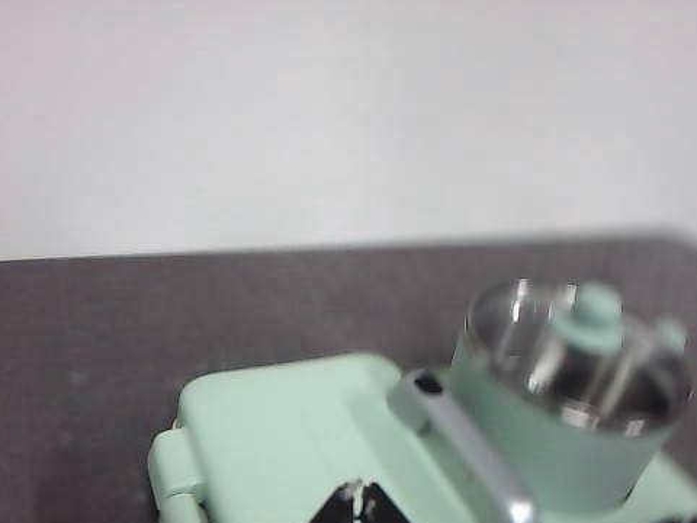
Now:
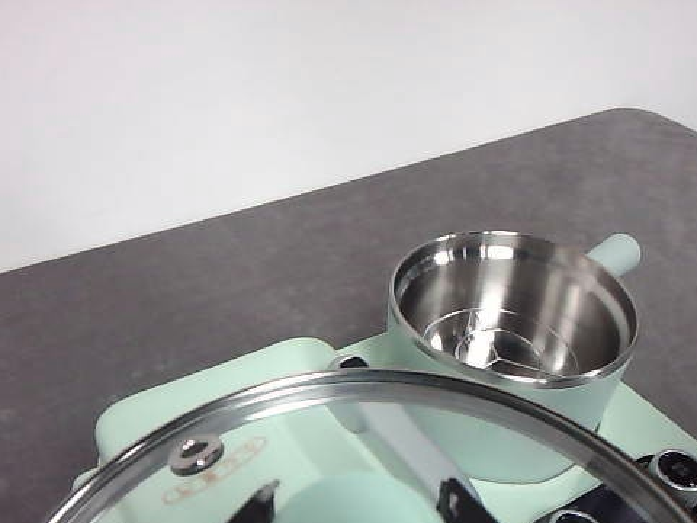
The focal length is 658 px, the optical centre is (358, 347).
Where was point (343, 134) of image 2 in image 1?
[415, 196]
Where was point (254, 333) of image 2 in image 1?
[313, 352]
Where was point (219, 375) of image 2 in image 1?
[292, 371]
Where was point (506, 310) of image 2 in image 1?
[561, 366]
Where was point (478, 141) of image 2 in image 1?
[533, 228]
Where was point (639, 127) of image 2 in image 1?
[682, 243]
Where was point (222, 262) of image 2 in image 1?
[289, 286]
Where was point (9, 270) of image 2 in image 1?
[94, 257]
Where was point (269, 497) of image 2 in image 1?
on the gripper
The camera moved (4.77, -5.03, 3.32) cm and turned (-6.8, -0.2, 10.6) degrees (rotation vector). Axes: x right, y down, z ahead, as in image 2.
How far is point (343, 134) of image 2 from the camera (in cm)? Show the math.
Same point in image 1: (415, 196)
Lens distortion: small
Corrected for the turn = (415, 196) rotated by (6.8, 0.2, -10.6) degrees = (382, 103)
Parallax in x = 382 - 343 = 39 px
Pixels from centre = 382 - 358 = 24 px
Depth = (focal length × move right - pixels from centre × move ahead) / parallax = (658 × 4.77 - 24 × 3.32) / 39 = (3138.66 - 79.68) / 39 = 3058.98 / 39 = 78.4 cm
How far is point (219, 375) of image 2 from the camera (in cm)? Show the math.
Same point in image 1: (292, 371)
Lens distortion: small
Corrected for the turn = (292, 371) rotated by (6.8, 0.2, -10.6) degrees = (293, 305)
Parallax in x = 293 - 219 = 74 px
Pixels from centre = 293 - 358 = -65 px
Depth = (focal length × move right - pixels from centre × move ahead) / parallax = (658 × 4.77 - (-65) × 3.32) / 74 = (3138.66 - (-215.8)) / 74 = 3354.46 / 74 = 45.3 cm
